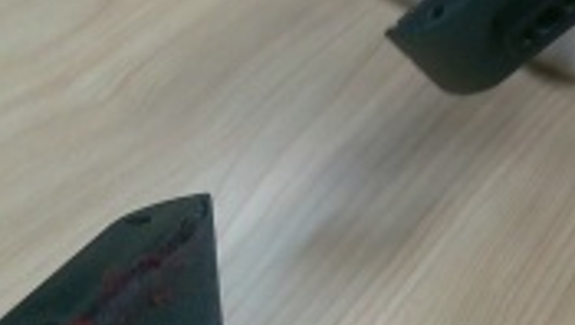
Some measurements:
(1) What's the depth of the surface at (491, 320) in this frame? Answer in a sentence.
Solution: The depth of the surface at (491, 320) is 21.5 centimetres.
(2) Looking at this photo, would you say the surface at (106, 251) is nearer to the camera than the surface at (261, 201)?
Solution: Yes.
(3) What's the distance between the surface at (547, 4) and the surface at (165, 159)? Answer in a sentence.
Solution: As the crow flies, the surface at (547, 4) to the surface at (165, 159) is 15.3 centimetres.
